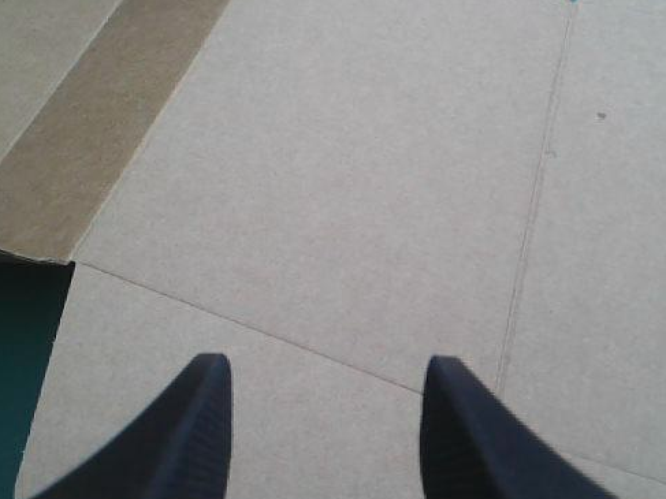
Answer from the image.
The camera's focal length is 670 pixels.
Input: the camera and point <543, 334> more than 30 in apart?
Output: No
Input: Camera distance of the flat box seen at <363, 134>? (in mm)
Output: The depth is 359 mm.
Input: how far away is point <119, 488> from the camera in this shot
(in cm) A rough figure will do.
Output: Approximately 8 cm.
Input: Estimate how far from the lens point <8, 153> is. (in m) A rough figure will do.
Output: About 0.35 m.
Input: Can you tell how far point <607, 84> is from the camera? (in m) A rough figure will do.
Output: I'd estimate 0.38 m.
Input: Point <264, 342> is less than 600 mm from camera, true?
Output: Yes
